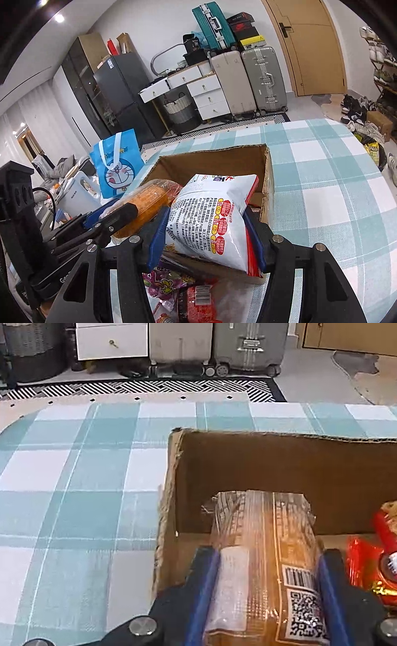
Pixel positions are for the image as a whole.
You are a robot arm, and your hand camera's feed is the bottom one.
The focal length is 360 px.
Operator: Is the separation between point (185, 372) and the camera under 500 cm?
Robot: Yes.
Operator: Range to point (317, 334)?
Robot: It's 2.753 m away.
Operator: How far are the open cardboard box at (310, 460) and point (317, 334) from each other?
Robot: Approximately 2.876 m.
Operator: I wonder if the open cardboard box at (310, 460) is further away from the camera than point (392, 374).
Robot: No.
